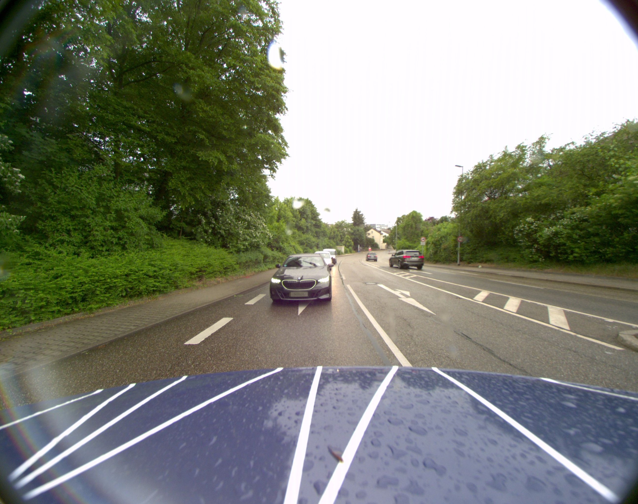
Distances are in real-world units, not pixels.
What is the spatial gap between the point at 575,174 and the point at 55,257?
83.0ft

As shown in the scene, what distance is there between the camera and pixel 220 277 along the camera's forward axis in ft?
35.7

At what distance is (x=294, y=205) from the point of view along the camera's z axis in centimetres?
5088

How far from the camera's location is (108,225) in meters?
6.33

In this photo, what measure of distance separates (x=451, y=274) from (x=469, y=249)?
773cm

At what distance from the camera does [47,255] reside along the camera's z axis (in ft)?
17.9

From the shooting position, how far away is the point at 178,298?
7710 millimetres

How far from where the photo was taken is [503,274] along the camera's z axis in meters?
15.4

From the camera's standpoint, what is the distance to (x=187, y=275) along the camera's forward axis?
830cm

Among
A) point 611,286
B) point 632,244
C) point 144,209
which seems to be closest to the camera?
point 144,209

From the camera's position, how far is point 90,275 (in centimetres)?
540

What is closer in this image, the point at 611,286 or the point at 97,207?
the point at 97,207

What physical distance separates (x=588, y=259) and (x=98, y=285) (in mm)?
21806

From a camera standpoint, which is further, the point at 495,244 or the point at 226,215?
the point at 495,244

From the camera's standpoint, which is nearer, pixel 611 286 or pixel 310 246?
pixel 611 286

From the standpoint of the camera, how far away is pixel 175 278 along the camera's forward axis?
7.57 meters

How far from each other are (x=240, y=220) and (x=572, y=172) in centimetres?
1940

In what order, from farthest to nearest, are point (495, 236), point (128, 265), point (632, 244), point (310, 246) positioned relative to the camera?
point (310, 246) > point (495, 236) > point (632, 244) > point (128, 265)

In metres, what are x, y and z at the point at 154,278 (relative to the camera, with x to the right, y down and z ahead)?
(-5.02, 0.73, 6.77)

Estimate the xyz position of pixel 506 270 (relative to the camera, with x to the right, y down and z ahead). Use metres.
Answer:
(14.50, 1.22, 17.42)

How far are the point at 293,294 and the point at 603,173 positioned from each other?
17.2 meters

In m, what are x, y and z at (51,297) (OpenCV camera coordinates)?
(-5.53, 0.89, 4.61)

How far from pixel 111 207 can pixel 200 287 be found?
3.92 meters
